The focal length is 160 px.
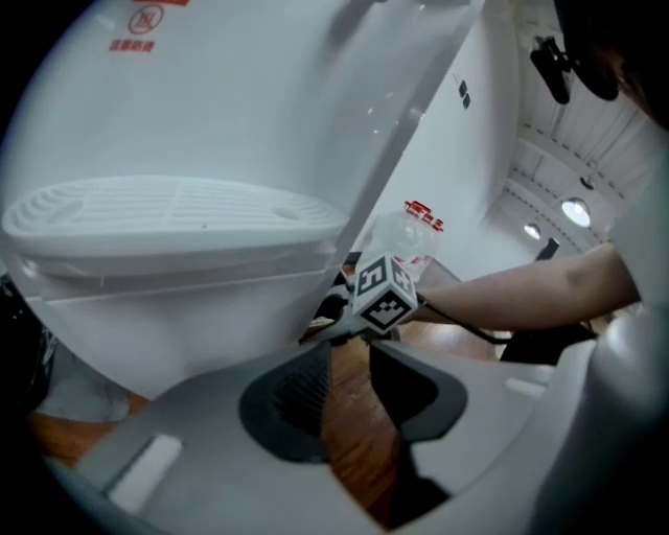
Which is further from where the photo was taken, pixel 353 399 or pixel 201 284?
pixel 353 399

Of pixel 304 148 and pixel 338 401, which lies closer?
pixel 304 148

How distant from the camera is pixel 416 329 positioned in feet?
2.442

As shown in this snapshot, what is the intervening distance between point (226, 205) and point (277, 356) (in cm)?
8.3

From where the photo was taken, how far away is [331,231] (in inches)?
4.70

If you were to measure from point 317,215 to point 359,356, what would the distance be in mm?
547

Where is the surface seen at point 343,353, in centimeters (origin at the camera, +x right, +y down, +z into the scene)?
(1.5, 30.4, 50.0)

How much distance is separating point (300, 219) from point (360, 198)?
0.232ft

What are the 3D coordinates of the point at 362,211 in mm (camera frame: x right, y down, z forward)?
(23, -53, 147)

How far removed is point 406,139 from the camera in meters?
0.112

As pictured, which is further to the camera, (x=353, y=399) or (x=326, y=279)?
(x=353, y=399)

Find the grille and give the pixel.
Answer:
[172,214]

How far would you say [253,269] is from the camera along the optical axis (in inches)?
4.07

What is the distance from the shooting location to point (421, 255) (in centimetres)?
104.3

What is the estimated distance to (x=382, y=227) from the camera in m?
0.821

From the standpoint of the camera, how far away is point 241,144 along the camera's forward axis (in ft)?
0.243

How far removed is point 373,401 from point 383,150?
59.0 centimetres

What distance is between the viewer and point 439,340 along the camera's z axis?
75.0cm
